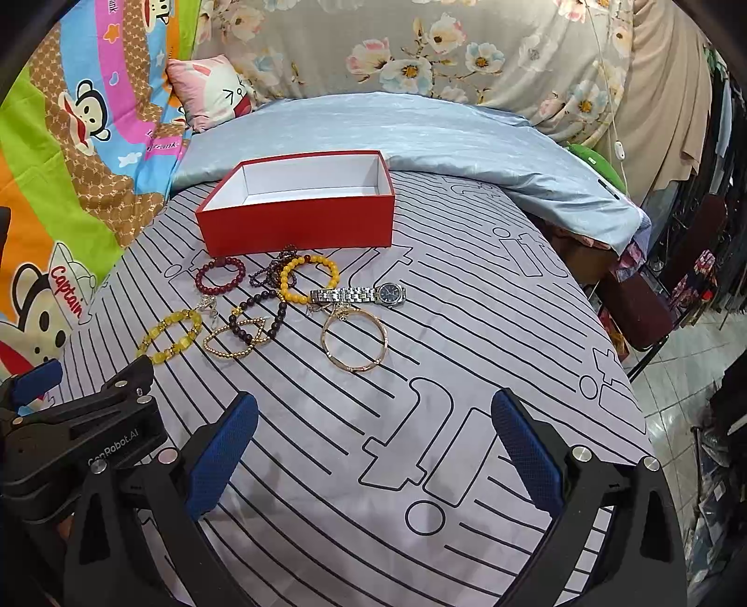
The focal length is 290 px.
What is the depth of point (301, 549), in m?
0.133
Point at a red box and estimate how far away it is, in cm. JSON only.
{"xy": [320, 199], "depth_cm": 27.8}
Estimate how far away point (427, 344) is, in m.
0.245
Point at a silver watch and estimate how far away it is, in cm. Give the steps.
Location: (390, 293)
Endpoints: (309, 294), (405, 294)
Size in the image = 405 - 309 = 96 px
True size ≈ 9.0 cm
Distance = focal length * true size / size in the image = 290 * 9.0 / 96 = 27.2 cm
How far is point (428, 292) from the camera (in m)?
0.287
